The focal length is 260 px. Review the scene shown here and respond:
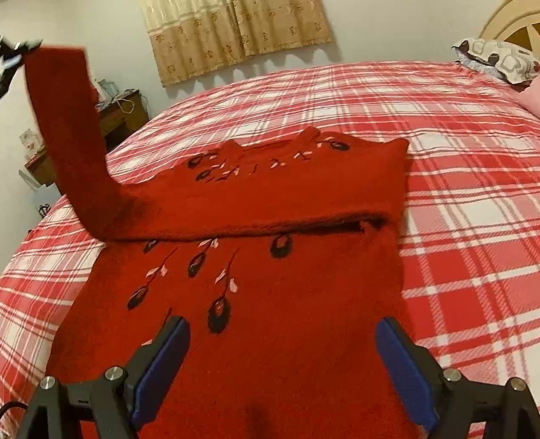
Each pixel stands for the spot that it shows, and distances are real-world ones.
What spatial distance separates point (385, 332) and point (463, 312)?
8.8 centimetres

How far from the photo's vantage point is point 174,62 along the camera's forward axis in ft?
6.07

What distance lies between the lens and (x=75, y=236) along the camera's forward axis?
1.250 feet

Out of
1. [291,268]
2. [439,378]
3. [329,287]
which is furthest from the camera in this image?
[291,268]

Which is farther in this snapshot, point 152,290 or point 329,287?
point 152,290

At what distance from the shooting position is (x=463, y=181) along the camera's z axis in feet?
0.75

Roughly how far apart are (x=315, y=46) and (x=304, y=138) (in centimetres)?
181.2

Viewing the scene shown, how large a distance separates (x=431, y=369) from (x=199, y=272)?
0.630ft

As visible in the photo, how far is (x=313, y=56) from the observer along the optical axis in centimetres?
173.1

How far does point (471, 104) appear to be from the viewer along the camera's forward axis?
39.4 centimetres

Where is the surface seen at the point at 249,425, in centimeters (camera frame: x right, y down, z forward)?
(-1.3, 11.1, 11.0)

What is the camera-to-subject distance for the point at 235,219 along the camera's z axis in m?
0.26

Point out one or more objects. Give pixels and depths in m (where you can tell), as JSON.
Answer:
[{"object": "red plaid bed", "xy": [492, 231], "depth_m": 0.167}, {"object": "patterned pillow", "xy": [501, 59]}, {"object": "small red sweater", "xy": [262, 295], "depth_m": 0.180}]

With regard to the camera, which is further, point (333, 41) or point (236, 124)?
point (333, 41)

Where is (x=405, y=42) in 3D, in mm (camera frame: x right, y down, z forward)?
(991, -1383, 1457)

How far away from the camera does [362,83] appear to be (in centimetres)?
63.3

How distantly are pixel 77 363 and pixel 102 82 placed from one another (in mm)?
2672

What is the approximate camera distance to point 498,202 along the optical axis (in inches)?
7.45
